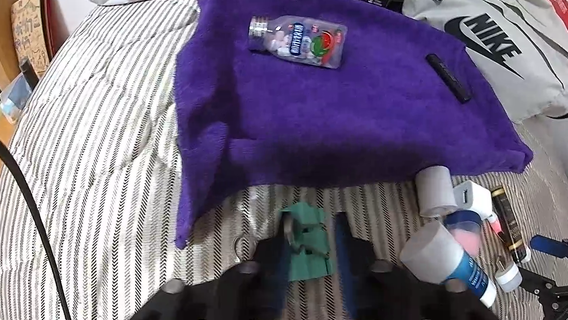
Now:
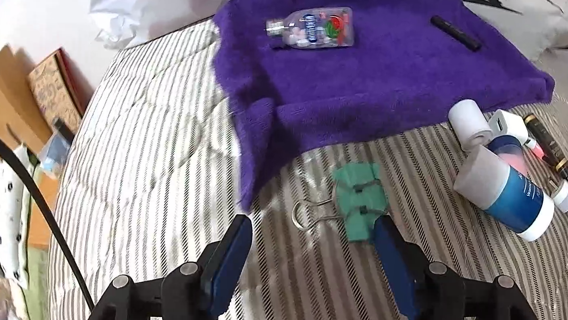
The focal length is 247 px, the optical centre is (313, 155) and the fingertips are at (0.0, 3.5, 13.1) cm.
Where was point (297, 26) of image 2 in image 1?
[283, 31]
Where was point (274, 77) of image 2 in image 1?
[242, 86]
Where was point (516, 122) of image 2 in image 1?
[483, 196]
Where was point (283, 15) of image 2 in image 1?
[272, 15]
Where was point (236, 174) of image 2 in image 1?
[176, 195]
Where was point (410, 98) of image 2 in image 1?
[380, 152]
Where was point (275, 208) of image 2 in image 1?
[211, 243]
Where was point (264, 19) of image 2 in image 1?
[252, 12]
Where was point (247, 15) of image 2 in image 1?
[235, 2]
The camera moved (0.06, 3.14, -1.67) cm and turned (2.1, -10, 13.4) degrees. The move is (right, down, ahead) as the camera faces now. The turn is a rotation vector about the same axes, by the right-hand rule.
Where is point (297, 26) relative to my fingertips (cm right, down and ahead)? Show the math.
In image 1: (283, 31)
Lens distortion: too large to triangulate
Depth by eye ≈ 20.5 cm
Right of the camera ≈ -1.4 cm
Down from the camera ≈ -11.8 cm
From the fingertips = (right, down, depth) - fingertips = (-1.4, -11.8, 20.5) - (0.0, 3.5, 13.1) = (-1.4, -15.3, 7.4) cm
If I closed now, would that point be between the fingertips? no
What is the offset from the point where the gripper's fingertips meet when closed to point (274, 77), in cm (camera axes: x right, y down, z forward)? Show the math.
In image 1: (242, 86)
Lens distortion: small
With the camera's turn undone = (242, 86) rotated by (-2.1, 10, -13.4) degrees = (275, 111)
Disparity in y = 111 - 77 = 34 px
Pixels from centre = 111 - 155 = -44 px
Depth = (focal length · move down - pixels from centre · move ahead) / disparity = (247 · 3.14 - (-44) · (-1.67)) / 34 = (775.58 - 73.48) / 34 = 702.1 / 34 = 20.7 cm
Right of the camera ≈ -3.4 cm
Down from the camera ≈ -6.8 cm
From the fingertips = (right, down, depth) - fingertips = (-3.4, -6.8, 20.7) - (0.0, 3.5, 13.1) = (-3.4, -10.3, 7.6) cm
If I closed now, would that point be between the fingertips? no
